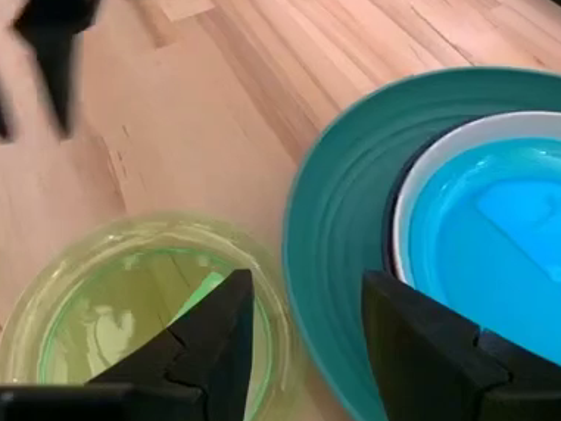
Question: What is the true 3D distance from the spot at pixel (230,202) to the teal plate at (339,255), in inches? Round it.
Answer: About 3 inches apart.

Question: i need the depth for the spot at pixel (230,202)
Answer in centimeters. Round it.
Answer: The camera is 30 centimeters from the spot at pixel (230,202).

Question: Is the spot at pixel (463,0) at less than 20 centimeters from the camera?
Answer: nope

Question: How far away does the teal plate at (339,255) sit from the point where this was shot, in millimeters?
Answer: Looks like 254 millimeters.

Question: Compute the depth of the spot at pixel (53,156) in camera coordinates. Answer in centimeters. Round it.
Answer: Around 32 centimeters.

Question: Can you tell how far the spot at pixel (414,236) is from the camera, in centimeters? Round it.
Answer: 25 centimeters.

